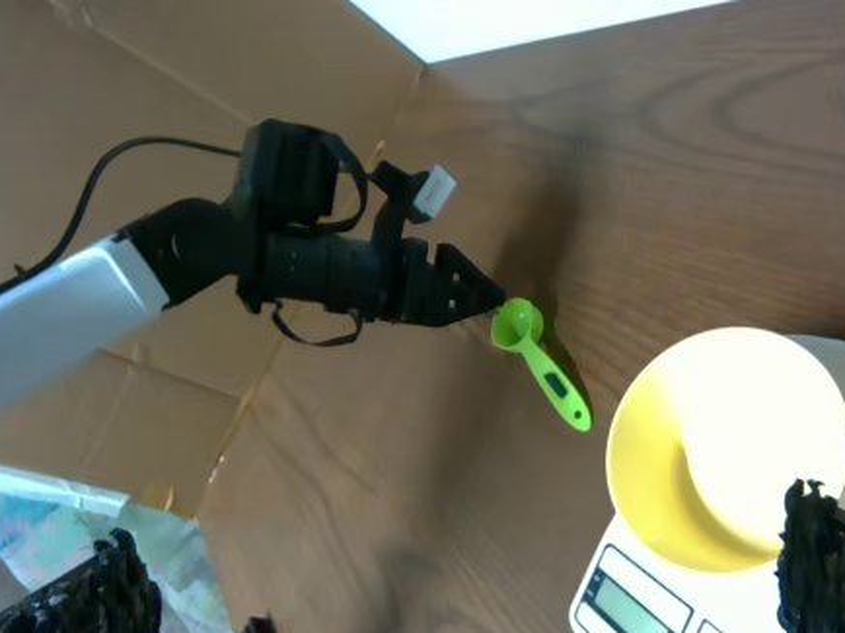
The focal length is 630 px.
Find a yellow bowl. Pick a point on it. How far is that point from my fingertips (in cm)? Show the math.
Where the fingertips would meet: pixel (442, 579), depth ≈ 9.5 cm
Yellow bowl: pixel (729, 427), depth ≈ 33.5 cm
Forward = object depth - fingertip depth = 33.5 - 9.5 = 24.0 cm
Right of the fingertips ≈ 15.2 cm
Down from the fingertips ≈ 0.8 cm
Straight-line distance = √(forward² + right² + down²) = √(24.0² + 15.2² + 0.8²) = 28.4 cm
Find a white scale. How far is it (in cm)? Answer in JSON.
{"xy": [676, 624], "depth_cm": 34.1}
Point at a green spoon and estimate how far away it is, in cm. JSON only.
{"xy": [516, 322], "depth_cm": 54.1}
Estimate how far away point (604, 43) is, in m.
0.64
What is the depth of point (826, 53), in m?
0.43
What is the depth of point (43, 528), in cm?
93.8
